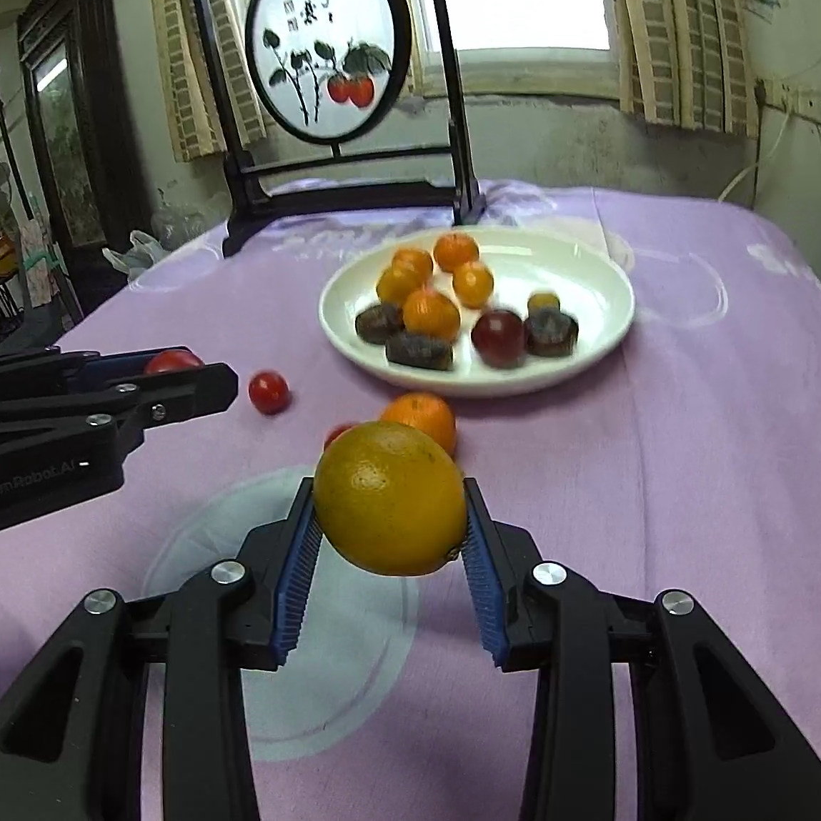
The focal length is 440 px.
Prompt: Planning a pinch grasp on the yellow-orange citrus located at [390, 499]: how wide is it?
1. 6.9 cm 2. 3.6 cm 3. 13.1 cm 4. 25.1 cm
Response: 2. 3.6 cm

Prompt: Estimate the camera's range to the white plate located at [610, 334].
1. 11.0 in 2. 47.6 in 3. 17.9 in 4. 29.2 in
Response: 1. 11.0 in

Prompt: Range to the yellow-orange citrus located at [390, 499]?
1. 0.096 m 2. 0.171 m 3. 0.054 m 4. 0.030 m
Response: 1. 0.096 m

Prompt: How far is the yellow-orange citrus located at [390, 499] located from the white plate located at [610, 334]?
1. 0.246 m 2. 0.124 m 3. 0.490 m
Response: 1. 0.246 m

